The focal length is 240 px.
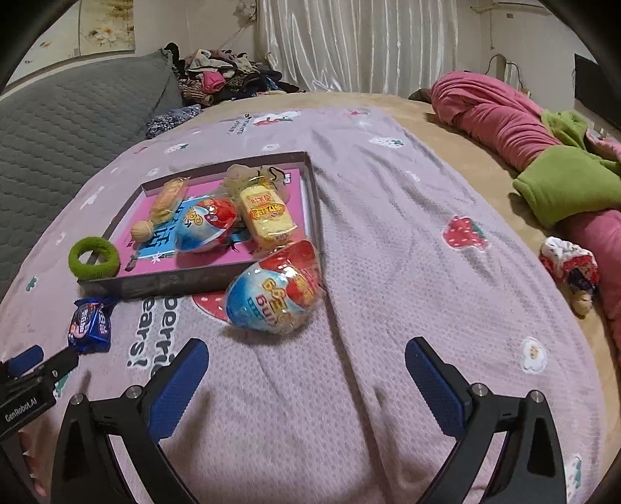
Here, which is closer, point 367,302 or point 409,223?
point 367,302

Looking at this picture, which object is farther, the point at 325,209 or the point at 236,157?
the point at 236,157

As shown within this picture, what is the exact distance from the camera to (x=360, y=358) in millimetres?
147

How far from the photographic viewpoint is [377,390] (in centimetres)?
13.1

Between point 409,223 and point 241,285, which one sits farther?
point 409,223

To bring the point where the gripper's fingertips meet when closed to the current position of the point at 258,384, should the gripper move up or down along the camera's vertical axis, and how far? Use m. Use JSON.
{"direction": "down", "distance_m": 0.038}

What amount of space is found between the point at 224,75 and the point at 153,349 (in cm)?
186.6

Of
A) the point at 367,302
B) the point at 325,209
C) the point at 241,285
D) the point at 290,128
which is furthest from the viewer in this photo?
the point at 290,128

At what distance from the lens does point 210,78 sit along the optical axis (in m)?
1.130

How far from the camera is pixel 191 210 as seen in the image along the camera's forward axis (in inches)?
8.23

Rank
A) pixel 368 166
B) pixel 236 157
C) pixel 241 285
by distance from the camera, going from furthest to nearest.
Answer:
pixel 236 157
pixel 368 166
pixel 241 285

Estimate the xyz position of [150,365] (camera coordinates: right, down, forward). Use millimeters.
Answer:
(-129, 77, 153)

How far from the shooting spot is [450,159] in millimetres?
395

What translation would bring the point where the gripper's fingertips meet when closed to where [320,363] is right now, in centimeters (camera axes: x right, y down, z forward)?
(0.7, 2.5, 2.2)

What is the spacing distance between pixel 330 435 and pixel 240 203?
219 millimetres

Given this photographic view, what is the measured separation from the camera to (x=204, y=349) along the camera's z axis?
106mm

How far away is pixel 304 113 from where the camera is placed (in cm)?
61.2

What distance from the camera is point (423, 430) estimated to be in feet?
0.356

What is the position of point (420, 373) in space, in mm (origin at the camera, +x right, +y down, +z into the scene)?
(49, 45, 89)

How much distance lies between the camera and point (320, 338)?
0.166m

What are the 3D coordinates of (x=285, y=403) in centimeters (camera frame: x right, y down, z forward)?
(-1.4, 8.2, 13.1)

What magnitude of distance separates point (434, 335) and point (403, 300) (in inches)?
1.52

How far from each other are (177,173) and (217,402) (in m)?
0.361

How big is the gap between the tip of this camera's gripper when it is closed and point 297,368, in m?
0.036

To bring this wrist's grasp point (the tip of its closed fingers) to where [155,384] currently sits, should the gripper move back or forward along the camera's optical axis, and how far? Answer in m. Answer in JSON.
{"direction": "back", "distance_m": 0.062}

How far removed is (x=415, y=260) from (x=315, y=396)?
5.85 inches

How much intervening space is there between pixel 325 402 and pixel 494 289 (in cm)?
18.2
